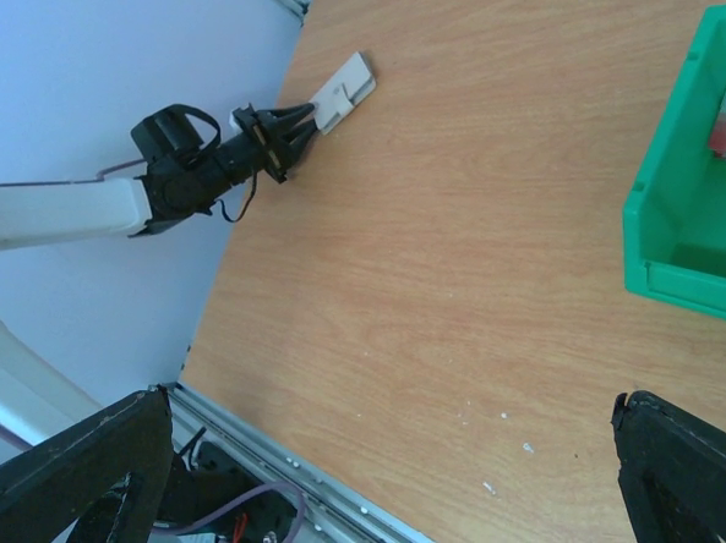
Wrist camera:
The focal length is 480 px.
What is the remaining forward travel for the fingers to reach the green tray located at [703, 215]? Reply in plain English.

In the pointing direction, the distance still to close between the jaws and the green tray located at [703, 215] is 239 mm.

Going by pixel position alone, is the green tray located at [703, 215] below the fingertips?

No.

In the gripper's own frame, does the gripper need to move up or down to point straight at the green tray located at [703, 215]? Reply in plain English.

In the tool frame, the vertical direction toward the green tray located at [703, 215] is down.

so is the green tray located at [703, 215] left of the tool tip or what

No

